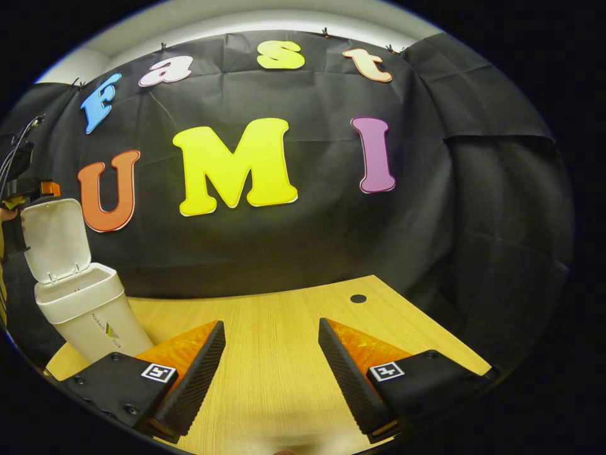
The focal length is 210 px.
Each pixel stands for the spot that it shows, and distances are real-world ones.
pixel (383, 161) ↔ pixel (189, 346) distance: 78.7 cm
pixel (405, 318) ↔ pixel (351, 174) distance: 54.6 cm
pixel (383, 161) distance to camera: 68.1 cm
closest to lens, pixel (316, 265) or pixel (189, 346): Pixel (189, 346)
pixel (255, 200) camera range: 58.7 cm
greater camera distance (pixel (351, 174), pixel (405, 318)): Pixel (351, 174)
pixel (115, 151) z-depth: 45.0 cm
